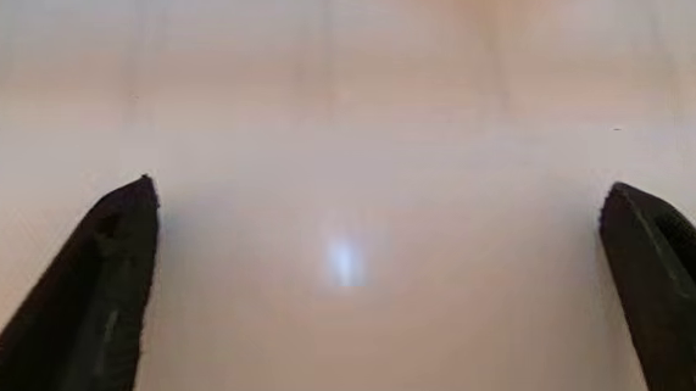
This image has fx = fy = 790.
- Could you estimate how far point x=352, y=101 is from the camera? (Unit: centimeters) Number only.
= 18
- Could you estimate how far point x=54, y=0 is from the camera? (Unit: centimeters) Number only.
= 19
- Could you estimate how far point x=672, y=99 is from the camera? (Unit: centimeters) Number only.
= 18
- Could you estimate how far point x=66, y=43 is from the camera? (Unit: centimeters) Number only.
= 18
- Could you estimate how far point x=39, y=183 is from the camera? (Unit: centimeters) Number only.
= 16
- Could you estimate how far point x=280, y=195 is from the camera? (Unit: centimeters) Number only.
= 16
